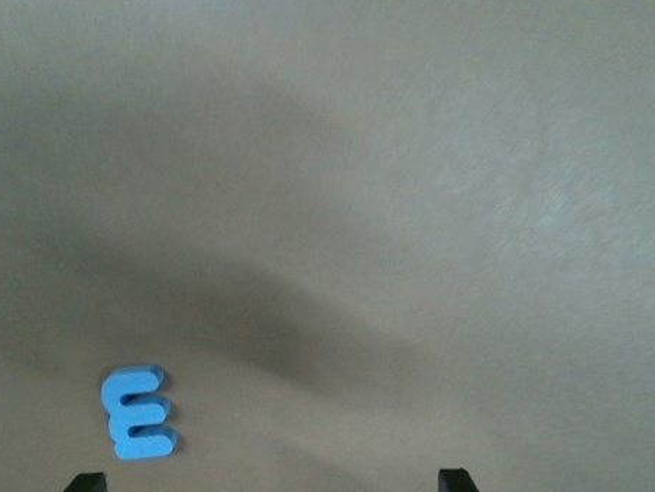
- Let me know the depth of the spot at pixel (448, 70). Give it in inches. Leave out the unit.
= 7.9
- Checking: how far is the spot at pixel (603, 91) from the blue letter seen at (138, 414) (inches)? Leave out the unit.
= 8.3
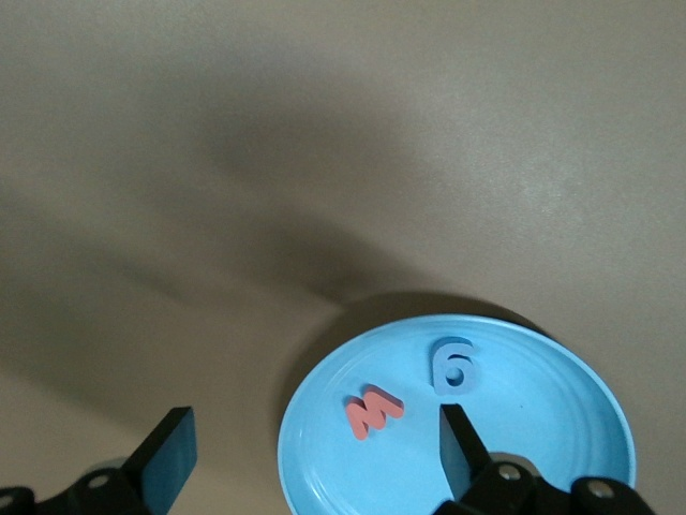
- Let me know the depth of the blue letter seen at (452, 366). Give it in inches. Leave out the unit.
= 9.1
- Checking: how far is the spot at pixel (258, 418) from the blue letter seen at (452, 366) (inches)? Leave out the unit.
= 5.1
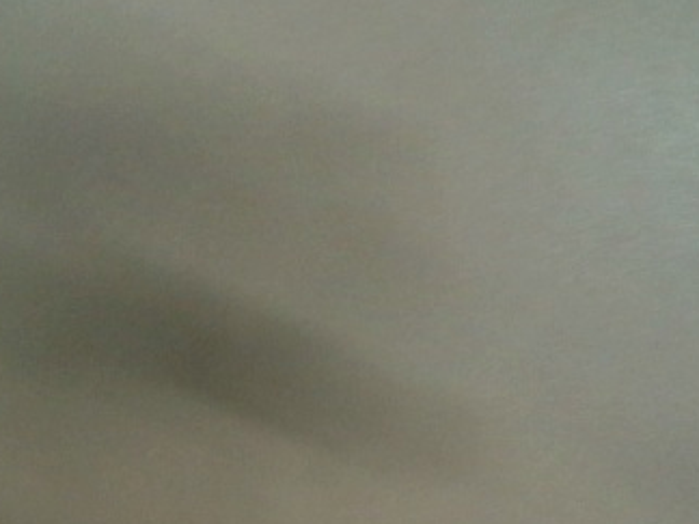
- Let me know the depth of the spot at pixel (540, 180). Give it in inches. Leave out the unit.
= 10.6
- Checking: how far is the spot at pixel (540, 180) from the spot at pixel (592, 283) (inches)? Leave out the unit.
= 1.5
